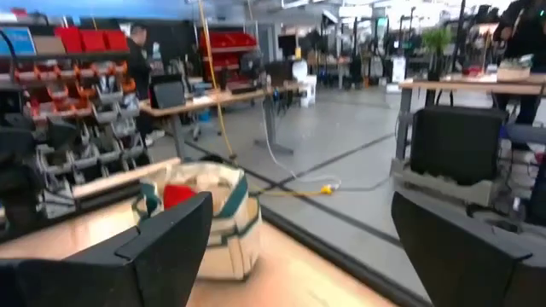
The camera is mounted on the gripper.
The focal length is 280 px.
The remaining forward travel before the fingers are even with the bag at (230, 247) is 19.9 centimeters.
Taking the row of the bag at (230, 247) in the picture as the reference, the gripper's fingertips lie above it.
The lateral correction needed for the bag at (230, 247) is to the left.
